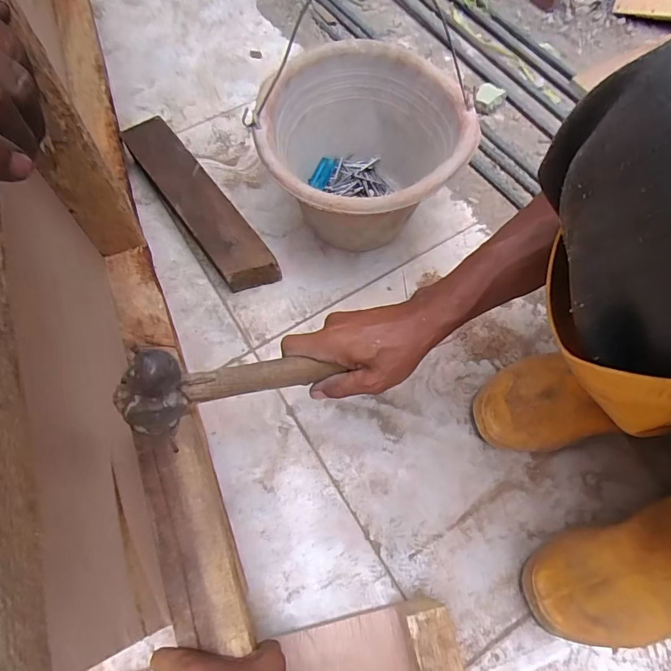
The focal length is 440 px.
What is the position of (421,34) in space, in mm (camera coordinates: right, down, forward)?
(159, -556, 813)

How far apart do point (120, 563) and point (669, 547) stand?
0.470 meters

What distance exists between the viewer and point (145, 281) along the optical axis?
1.825 feet

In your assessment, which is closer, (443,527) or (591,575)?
(591,575)

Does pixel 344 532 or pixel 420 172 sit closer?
pixel 344 532

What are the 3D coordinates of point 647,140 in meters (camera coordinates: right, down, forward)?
(0.121, -0.075, 0.171)

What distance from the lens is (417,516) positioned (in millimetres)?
478

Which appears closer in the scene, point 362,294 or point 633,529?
point 633,529

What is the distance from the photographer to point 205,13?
859mm

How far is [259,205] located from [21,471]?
0.567 m

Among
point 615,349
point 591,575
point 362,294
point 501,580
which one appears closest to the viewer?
point 615,349

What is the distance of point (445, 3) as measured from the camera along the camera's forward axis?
835 mm

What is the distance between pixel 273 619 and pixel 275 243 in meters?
0.456

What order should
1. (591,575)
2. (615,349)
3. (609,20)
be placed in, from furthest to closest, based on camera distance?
1. (609,20)
2. (591,575)
3. (615,349)

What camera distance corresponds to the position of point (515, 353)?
1.819 ft

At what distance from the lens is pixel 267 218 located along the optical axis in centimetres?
64.1

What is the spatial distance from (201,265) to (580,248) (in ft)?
1.644

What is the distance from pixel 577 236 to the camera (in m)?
0.219

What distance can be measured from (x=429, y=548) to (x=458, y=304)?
0.274 metres

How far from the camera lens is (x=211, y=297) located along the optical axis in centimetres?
59.0

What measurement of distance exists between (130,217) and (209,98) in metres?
0.343

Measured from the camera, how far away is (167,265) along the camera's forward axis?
2.011ft

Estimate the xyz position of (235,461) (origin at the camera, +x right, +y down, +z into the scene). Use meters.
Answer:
(-0.114, 0.143, 0.500)
